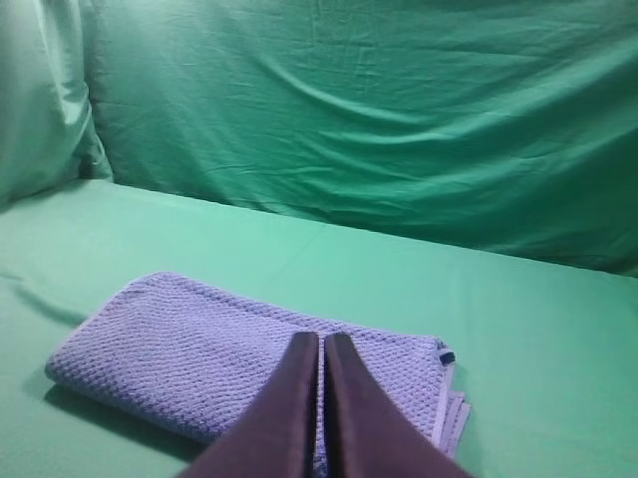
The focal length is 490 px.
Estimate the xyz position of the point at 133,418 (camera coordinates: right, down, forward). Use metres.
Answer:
(-0.179, 0.186, 0.477)

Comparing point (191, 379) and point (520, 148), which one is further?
point (520, 148)

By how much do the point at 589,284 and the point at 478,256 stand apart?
154 millimetres

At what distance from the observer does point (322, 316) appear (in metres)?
0.627

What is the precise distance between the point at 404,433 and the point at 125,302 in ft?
1.831

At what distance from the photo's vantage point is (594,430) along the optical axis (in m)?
0.461

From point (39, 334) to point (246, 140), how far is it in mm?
489

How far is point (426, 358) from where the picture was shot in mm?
507

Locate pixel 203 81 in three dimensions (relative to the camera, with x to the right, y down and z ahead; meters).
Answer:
(-0.215, -0.271, 0.920)

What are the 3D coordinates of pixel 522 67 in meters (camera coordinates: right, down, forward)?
(0.287, -0.225, 0.699)

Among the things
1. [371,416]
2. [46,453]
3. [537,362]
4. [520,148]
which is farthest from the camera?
[520,148]

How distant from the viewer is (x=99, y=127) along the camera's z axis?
42.14 inches

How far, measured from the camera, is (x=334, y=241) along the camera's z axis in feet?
2.687

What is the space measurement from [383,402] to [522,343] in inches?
21.72

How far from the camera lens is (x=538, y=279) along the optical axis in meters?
0.708

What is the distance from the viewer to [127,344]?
518 millimetres

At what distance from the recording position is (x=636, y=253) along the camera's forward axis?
727 mm

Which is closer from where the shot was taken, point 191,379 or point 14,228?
point 191,379

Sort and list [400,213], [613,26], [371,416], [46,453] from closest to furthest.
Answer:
[371,416]
[46,453]
[613,26]
[400,213]

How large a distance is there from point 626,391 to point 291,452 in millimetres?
557

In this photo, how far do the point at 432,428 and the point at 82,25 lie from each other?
96.1 cm

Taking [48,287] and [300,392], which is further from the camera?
[48,287]

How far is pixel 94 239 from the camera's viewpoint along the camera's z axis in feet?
2.725
